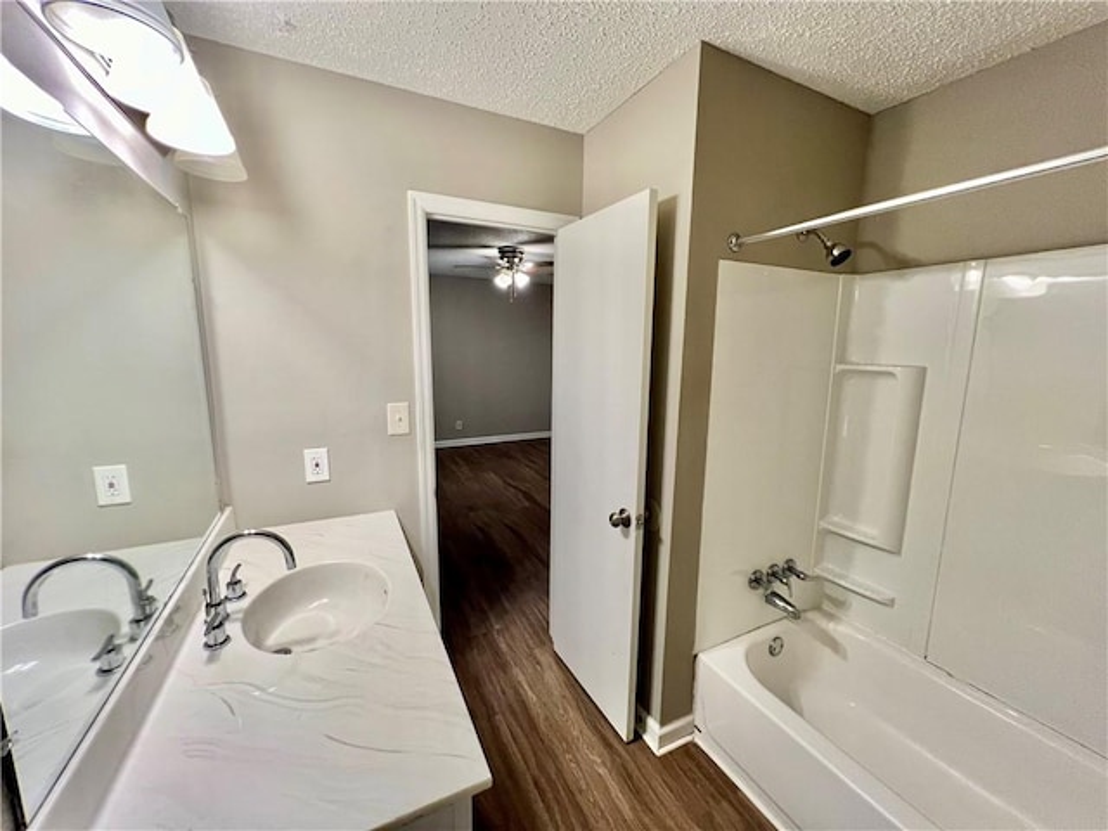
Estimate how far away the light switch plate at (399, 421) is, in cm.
174.9
